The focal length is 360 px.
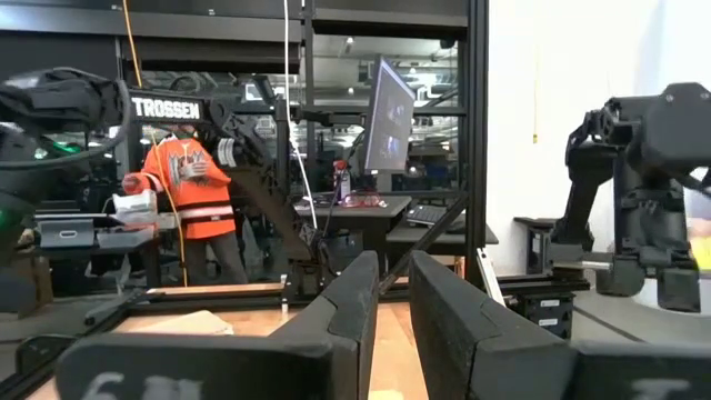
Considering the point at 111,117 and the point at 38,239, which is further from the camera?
the point at 38,239

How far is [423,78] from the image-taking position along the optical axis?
3.53 meters

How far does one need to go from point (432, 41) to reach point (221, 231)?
2656 mm

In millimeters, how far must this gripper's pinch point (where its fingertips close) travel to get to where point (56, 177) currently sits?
354

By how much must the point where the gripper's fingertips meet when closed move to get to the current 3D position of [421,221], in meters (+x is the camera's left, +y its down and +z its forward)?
(-0.233, 0.052, 1.282)

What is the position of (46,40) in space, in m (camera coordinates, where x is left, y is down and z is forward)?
(2.496, -1.298, 2.844)

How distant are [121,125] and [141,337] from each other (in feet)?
1.37

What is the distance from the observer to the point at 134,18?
2.85 metres

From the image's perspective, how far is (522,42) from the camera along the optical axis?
3018 millimetres

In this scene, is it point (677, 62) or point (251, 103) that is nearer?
point (677, 62)

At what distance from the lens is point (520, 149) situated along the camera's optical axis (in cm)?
313.2

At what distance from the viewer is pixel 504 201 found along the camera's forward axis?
10.621 feet

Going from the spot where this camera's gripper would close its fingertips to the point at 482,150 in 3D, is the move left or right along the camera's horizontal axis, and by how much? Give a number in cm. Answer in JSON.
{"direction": "right", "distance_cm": 26.6}

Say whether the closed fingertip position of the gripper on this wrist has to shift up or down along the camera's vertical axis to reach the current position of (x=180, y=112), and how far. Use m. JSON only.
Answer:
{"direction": "up", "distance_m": 0.136}

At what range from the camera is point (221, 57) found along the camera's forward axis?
120.02 inches

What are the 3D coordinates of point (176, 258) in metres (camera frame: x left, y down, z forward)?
(1.305, 0.394, 2.556)

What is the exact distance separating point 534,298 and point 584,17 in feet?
10.11

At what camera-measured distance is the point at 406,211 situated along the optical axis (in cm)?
158.5

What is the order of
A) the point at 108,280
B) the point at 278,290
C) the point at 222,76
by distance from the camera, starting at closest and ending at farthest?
the point at 278,290, the point at 108,280, the point at 222,76

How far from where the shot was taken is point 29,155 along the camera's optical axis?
30.7cm

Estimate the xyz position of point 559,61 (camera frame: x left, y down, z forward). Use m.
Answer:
(-1.678, -1.183, 2.980)

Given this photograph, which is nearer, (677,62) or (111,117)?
(111,117)

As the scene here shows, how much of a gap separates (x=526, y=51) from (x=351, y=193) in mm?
2388

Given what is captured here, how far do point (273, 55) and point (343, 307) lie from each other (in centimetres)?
339.0

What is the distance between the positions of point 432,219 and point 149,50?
2871 mm

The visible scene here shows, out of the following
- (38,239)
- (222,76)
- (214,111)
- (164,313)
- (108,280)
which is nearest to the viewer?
(214,111)

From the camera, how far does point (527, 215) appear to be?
3214 mm
